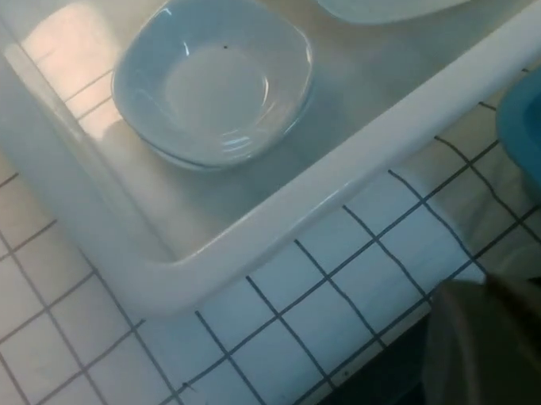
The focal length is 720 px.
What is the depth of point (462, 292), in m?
0.103
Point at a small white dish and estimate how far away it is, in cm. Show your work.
Pixel: (212, 78)
Opposite edges: (163, 156), (264, 7)
Span in the image = √((264 - 163)² + (156 - 7)²) = 180 px
Real span ≈ 12.8 cm
Depth = focal length · real span / span in the image = 720 · 12.8 / 180 = 51.2 cm
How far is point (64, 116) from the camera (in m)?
0.522
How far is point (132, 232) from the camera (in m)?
0.345
